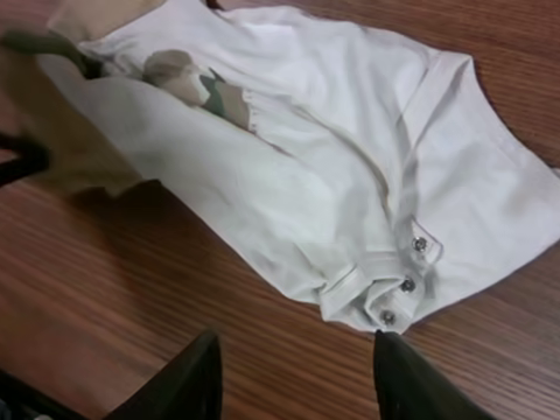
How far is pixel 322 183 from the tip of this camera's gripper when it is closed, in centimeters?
15.8

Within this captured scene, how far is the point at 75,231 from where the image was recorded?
0.34 m

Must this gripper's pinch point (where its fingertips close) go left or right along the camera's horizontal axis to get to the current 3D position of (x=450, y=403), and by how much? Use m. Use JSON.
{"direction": "right", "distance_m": 0.020}

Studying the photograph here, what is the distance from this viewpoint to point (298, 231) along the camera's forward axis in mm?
257

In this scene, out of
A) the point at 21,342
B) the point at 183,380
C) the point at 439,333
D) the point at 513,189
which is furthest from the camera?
the point at 21,342

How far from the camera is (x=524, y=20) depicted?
0.19 m

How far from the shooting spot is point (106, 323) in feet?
1.15

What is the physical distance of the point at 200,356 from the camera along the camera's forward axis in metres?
0.08

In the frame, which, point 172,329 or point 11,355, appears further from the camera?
point 11,355

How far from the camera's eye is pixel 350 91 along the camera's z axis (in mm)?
230

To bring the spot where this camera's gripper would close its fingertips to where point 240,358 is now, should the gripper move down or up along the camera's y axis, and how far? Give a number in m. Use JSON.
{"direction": "down", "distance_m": 0.083}

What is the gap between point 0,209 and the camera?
0.37 m

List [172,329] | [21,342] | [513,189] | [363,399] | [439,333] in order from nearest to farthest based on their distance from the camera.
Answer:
1. [513,189]
2. [439,333]
3. [363,399]
4. [172,329]
5. [21,342]

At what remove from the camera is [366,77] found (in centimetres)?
22.6

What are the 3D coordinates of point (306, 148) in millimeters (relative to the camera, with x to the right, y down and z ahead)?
(17, -40, 244)

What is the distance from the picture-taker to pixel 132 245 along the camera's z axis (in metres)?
0.32

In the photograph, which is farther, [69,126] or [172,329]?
[172,329]

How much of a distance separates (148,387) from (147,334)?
294 millimetres

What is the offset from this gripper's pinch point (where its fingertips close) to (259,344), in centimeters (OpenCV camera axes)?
(-2.2, 6.9, 19.9)

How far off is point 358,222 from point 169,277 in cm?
16.4

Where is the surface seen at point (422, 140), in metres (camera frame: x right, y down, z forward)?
(0.085, -0.041, 0.220)

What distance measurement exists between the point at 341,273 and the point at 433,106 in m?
0.12

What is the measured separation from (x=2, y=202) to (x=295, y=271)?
0.960 feet

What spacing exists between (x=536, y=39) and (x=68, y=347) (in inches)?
17.52

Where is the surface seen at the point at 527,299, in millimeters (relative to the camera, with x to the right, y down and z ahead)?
(150, 54, 218)

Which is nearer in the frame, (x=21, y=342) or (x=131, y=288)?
(x=131, y=288)

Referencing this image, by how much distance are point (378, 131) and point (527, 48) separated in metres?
0.09
